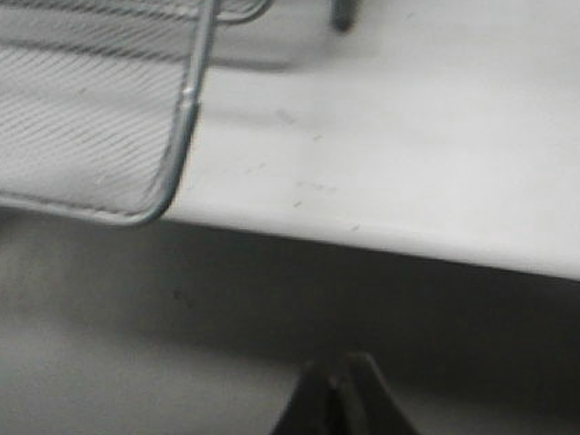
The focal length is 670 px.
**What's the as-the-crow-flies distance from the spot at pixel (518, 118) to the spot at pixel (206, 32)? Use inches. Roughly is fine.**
Roughly 7 in.

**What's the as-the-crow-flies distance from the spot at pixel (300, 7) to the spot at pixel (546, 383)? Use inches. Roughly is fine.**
Roughly 29 in.

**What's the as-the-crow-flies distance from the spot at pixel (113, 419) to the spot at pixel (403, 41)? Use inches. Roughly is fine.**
Roughly 35 in.

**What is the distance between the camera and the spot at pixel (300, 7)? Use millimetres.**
Roughly 370 mm.

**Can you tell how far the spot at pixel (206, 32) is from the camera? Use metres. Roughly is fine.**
Roughly 0.23 m.

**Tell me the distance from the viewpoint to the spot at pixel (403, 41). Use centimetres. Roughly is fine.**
Roughly 35 cm.

